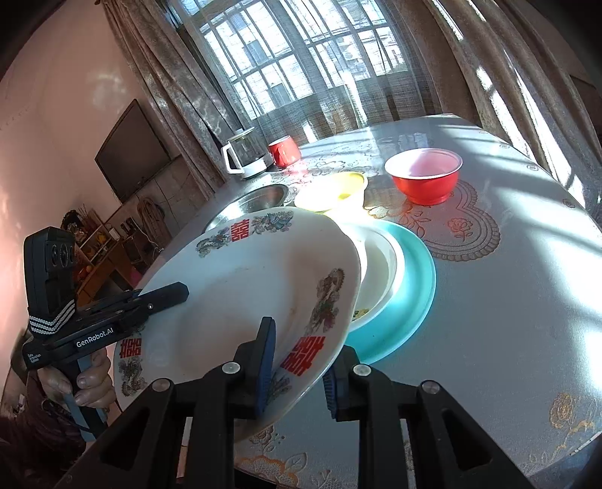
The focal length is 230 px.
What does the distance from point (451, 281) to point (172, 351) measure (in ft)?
0.82

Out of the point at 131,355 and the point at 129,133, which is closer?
the point at 131,355

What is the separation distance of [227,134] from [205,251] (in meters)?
1.13

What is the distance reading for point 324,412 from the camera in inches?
5.91

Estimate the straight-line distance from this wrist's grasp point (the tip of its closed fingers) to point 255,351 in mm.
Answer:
45

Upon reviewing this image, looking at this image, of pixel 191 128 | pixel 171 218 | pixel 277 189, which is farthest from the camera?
pixel 171 218

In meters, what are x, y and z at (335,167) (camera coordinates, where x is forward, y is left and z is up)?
(0.517, -0.093, 0.228)

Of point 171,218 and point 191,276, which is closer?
point 191,276

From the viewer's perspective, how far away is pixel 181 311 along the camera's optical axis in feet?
0.60

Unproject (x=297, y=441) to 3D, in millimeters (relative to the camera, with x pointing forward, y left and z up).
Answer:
(139, -1, -136)

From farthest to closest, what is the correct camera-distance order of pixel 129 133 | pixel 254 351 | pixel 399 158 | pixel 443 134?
1. pixel 129 133
2. pixel 443 134
3. pixel 399 158
4. pixel 254 351

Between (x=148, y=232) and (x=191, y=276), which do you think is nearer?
(x=191, y=276)

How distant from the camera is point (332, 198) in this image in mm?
385

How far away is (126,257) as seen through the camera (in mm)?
2230

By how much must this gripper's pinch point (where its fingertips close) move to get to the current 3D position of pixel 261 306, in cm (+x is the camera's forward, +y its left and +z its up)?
(3.2, 2.6, 0.6)

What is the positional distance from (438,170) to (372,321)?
0.26 metres

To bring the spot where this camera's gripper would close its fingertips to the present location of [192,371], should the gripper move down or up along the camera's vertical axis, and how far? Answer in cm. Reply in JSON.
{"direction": "down", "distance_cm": 4.2}

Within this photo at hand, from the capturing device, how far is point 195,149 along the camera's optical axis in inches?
46.73

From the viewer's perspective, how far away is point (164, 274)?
0.20 m

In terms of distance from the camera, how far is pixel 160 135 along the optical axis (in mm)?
1225

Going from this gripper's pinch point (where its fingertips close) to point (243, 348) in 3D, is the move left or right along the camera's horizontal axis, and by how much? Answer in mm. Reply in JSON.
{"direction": "left", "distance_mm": 23}

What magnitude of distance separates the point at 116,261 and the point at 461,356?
305.8 cm

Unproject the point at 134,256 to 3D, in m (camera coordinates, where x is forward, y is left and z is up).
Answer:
(2.105, 1.778, 0.075)

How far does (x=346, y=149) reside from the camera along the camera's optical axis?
59.4 cm

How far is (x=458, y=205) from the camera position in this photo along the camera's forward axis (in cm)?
24.8

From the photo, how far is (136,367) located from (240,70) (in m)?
1.45

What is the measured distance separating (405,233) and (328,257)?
153mm
